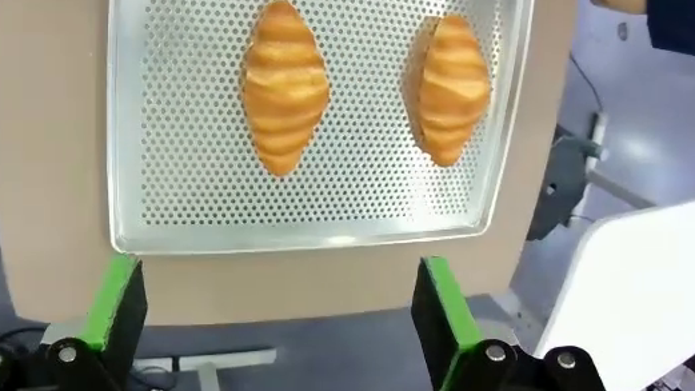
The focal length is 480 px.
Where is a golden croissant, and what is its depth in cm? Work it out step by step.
Location: (286, 86)
Edges: (286, 0), (286, 174)
Size in pixels = 174 - 0 = 174 px
True size ≈ 14.5 cm
Depth = focal length × true size / size in pixels = 480 × 14.5 / 174 = 40.0 cm
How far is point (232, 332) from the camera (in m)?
1.57
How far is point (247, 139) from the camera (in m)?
0.43
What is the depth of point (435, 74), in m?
0.42
